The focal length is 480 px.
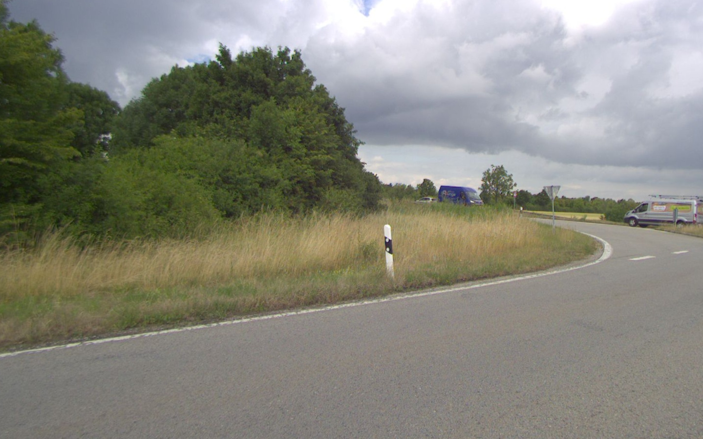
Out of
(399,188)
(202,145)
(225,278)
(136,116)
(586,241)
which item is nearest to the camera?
(225,278)

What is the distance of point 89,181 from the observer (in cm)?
1204

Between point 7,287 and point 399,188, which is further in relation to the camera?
point 399,188

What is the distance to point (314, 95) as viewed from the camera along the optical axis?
27.8m

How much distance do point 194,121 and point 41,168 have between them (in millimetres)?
16561

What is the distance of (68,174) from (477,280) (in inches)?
406

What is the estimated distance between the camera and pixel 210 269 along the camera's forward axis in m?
8.67

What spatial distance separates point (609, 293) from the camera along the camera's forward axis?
7544 mm

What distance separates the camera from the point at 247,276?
8.48m

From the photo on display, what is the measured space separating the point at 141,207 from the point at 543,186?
57.7 ft

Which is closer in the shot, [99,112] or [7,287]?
[7,287]

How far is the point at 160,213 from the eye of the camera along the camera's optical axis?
48.3ft

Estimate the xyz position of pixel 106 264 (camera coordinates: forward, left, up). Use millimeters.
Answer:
(9385, 4538, -805)

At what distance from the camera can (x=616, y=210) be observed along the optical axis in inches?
1980

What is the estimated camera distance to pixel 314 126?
25.8m

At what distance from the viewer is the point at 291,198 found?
2140cm

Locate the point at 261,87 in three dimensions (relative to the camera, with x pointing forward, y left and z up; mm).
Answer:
(27790, 5122, 7310)

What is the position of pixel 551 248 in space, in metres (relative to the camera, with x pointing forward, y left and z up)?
(14.04, -5.99, -0.85)

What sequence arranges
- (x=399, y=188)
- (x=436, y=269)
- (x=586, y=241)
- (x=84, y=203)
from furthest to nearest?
1. (x=399, y=188)
2. (x=586, y=241)
3. (x=84, y=203)
4. (x=436, y=269)

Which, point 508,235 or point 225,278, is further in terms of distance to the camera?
point 508,235

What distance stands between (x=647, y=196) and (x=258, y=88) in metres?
31.8

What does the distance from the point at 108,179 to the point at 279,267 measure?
6784mm

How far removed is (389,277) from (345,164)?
72.2 feet
